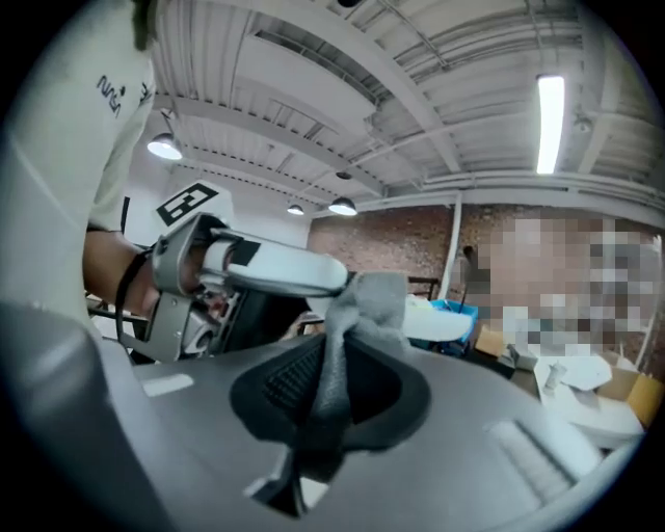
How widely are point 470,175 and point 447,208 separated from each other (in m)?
0.805

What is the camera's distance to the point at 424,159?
2131 mm

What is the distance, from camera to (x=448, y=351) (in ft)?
1.775

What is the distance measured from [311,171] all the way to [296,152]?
1.343m

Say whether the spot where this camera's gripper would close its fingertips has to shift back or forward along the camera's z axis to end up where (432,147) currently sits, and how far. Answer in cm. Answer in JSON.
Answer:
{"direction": "forward", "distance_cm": 167.9}

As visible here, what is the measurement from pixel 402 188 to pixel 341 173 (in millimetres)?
1667

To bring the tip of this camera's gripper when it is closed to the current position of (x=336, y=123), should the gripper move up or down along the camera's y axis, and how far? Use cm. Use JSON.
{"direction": "up", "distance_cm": 181.4}

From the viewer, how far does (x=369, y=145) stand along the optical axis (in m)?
1.876

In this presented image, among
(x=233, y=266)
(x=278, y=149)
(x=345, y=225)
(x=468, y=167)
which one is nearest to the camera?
(x=233, y=266)

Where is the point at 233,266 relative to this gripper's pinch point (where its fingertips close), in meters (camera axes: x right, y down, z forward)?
(-0.057, -0.048, -0.019)

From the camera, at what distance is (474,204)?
6.469 ft

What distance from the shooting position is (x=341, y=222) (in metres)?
4.884

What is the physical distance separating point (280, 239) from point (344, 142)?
4.533m

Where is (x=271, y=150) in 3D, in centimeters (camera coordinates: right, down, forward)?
(-131.9, -227.4, 274.4)

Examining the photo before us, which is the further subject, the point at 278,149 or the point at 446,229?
the point at 278,149

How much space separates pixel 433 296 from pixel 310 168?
3.787 meters

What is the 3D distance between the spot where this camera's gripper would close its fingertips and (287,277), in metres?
0.049

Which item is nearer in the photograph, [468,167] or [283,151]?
[468,167]

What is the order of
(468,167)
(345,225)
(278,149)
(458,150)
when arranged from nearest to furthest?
(458,150) → (468,167) → (278,149) → (345,225)

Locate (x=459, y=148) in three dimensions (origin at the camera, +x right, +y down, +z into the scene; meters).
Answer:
(1.786, -1.593, 1.594)

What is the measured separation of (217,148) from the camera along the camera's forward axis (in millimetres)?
2595

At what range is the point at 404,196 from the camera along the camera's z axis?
9.514 feet

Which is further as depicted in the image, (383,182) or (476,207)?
(383,182)

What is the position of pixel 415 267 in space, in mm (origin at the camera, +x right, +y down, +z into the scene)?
(1519, 159, 2776)

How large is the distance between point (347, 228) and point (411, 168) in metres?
2.568

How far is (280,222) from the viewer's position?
5.808 m

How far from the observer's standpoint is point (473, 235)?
197.5cm
